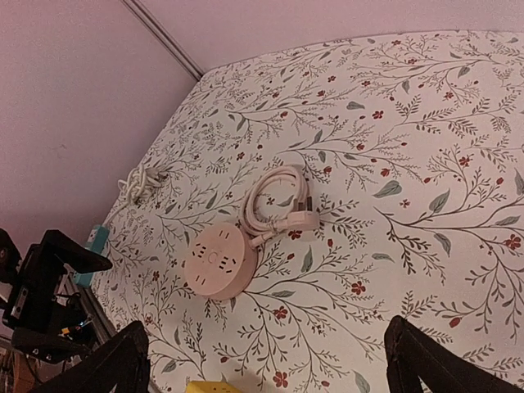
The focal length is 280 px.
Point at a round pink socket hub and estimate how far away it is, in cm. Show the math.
Pixel: (221, 261)
Edges: (209, 297), (233, 224)
Size in pixels = √((233 − 209)² + (297 − 224)²) = 77 px
True size ≈ 9.7 cm
Depth = focal length × true size / size in pixels = 280 × 9.7 / 77 = 35.3 cm
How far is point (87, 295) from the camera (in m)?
0.528
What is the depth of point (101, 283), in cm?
52.2
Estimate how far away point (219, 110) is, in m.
0.618
